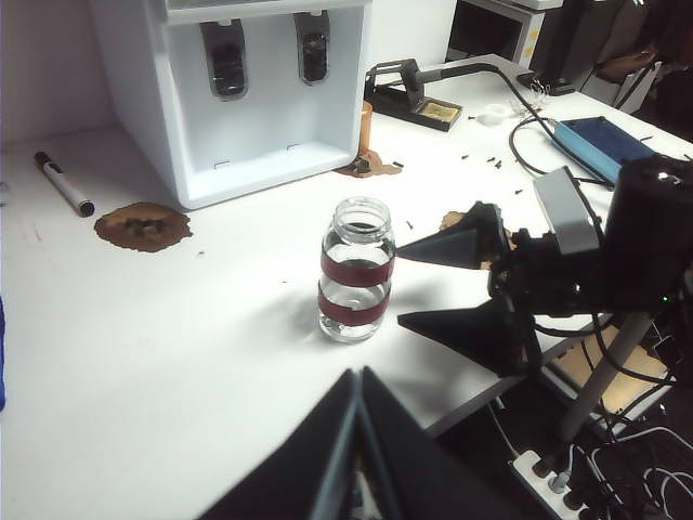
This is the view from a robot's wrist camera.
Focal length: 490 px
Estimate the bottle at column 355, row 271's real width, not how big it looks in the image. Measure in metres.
0.060 m or so.
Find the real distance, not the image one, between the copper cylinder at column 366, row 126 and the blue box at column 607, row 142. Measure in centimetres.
It's about 35.9 cm.
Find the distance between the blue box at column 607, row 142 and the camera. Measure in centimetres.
The blue box at column 607, row 142 sits about 73.0 cm away.
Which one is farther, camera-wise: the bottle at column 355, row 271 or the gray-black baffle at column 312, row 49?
The gray-black baffle.
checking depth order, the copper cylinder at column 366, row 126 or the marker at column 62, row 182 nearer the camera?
Should be the marker.
